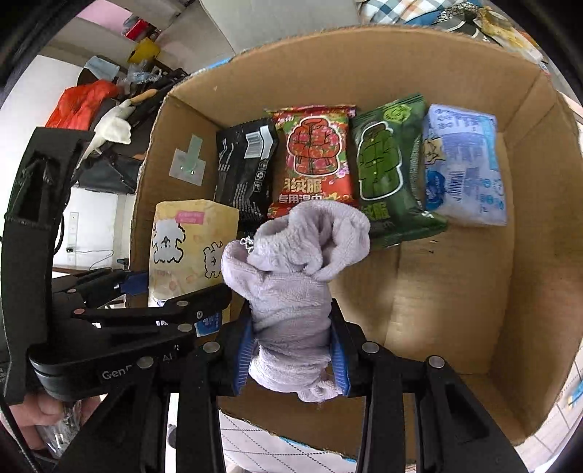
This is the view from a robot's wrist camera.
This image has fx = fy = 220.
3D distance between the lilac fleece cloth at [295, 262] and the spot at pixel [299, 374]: 51 mm
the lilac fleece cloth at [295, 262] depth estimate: 86 mm
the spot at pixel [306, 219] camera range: 91 mm
